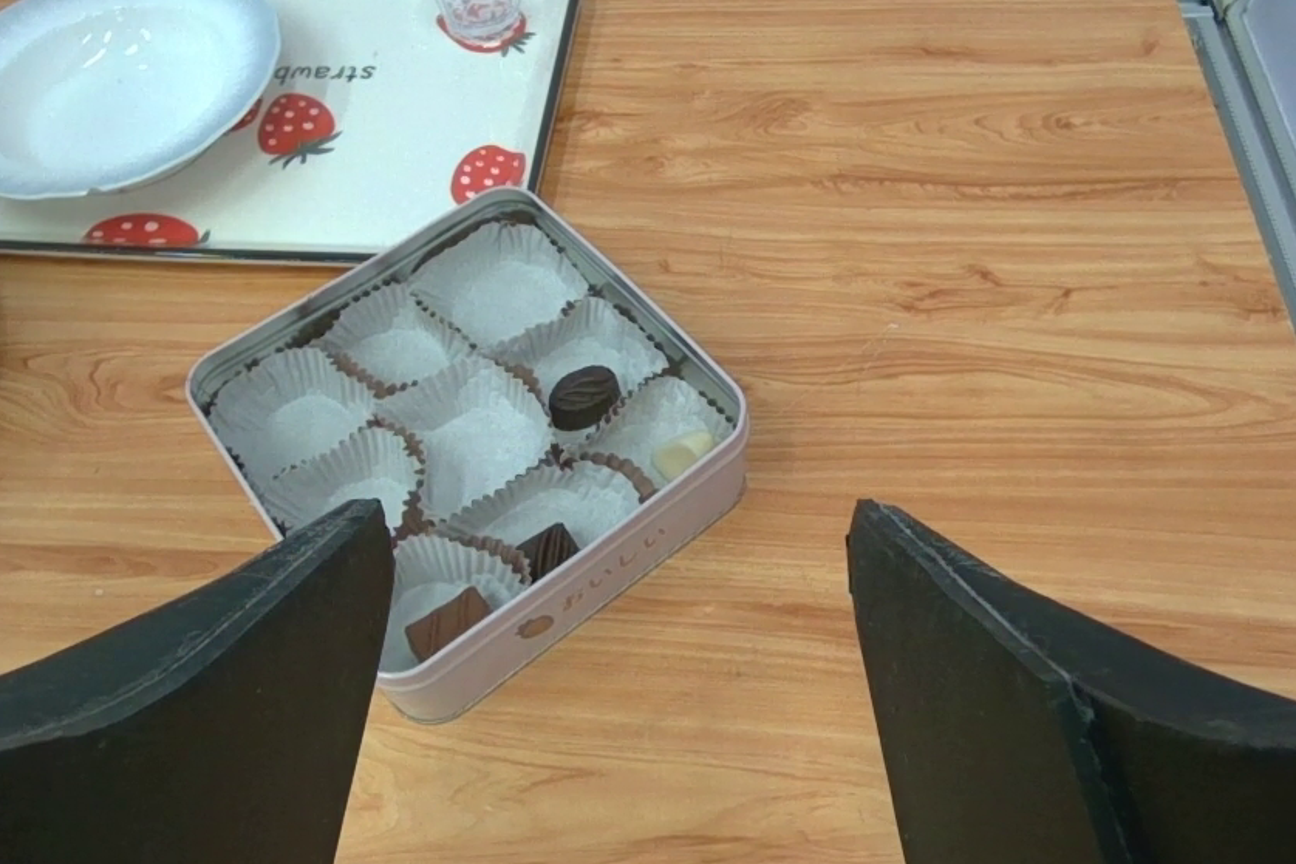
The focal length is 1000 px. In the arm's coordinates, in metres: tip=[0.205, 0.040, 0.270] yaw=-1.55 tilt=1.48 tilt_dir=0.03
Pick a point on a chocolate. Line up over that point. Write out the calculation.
Chocolate: pixel (590, 388)
Spot straight below the gripper: (668, 856)
Error right in the picture ≈ -0.030 m
Error up in the picture ≈ 0.192 m
Picture right, in the arm's axes = (cos(yaw), sin(yaw)) = (cos(-1.55), sin(-1.55)) = (0.021, -1.000)
Picture up, in the arm's axes = (-sin(yaw), cos(yaw)) = (1.000, 0.021)
Move = error right × picture right + error up × picture up = -0.030 × (0.021, -1.000) + 0.192 × (1.000, 0.021) = (0.191, 0.034) m
New position = tip + move = (0.205, 0.040) + (0.191, 0.034) = (0.396, 0.074) m
Length of the move = √(0.191² + 0.034²) = 0.194 m
Lined up already (within 0.02 m)? 0.194 ≥ 0.02, so no
